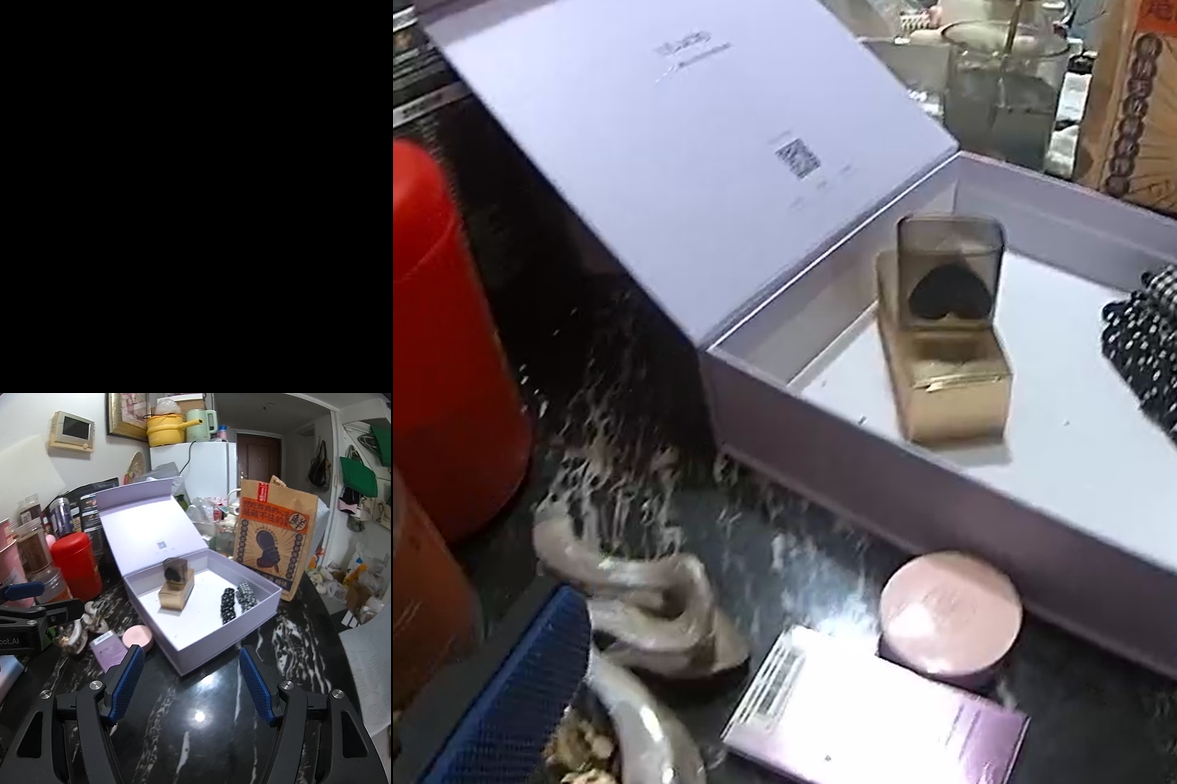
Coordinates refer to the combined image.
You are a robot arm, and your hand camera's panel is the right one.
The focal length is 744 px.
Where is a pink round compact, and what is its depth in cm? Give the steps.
Pixel: (950, 622)
Edges: (881, 594), (1017, 639)
Apparent size = √((1017 - 881)² + (639 - 594)²) = 143 px
Physical size ≈ 5.1 cm
Distance = focal length × physical size / apparent size = 744 × 5.1 / 143 = 26.5 cm
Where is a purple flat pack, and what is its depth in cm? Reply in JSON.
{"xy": [879, 735], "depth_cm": 22.0}
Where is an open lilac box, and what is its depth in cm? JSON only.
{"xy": [979, 523], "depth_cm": 25.9}
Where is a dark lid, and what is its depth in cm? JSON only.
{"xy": [951, 274], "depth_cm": 30.4}
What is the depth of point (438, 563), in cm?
22.4
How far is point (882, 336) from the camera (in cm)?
37.1
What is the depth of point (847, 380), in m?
0.359
